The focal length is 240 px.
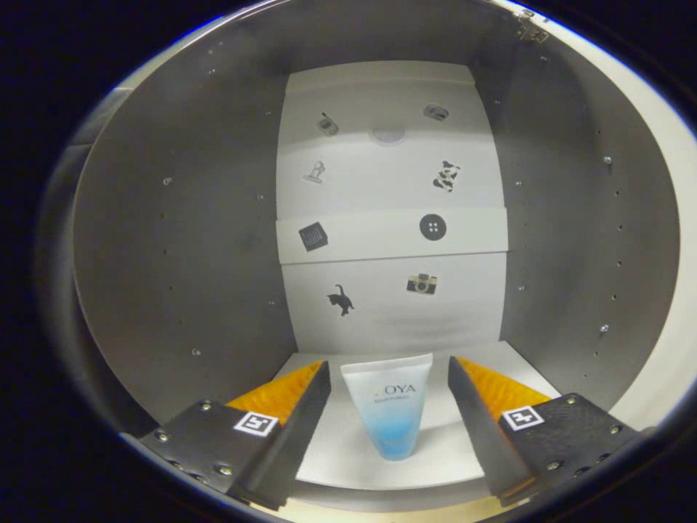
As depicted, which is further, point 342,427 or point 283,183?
point 283,183

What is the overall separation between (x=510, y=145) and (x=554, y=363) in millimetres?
335

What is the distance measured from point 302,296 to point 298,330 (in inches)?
2.66

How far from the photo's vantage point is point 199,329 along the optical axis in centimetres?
18.7

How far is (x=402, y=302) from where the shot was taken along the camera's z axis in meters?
0.337

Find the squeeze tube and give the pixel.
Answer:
[390, 407]

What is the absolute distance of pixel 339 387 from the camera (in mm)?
254

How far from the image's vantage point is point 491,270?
308 mm

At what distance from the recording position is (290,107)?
33.3 cm

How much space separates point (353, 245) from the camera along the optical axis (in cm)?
34.0

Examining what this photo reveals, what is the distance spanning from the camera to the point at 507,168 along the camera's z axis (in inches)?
10.28

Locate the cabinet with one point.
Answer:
(173, 240)

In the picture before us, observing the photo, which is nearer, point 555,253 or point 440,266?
point 555,253

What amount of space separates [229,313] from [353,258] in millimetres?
189

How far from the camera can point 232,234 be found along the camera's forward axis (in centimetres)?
25.5

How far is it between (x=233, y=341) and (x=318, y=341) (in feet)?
0.535

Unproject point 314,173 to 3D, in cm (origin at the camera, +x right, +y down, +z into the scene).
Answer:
(-5.6, -15.3, 33.9)

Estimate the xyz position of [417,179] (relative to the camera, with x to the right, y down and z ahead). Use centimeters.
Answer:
(9.4, -13.8, 31.4)
